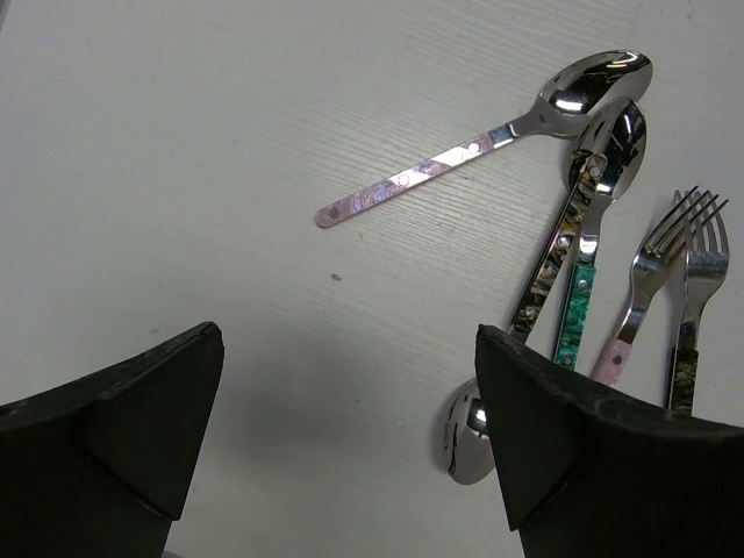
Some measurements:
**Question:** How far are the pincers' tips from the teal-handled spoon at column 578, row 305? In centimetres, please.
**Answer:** 18.5

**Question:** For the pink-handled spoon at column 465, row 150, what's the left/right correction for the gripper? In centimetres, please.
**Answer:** right 6.6

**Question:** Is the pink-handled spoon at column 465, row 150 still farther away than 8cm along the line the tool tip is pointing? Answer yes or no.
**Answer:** yes

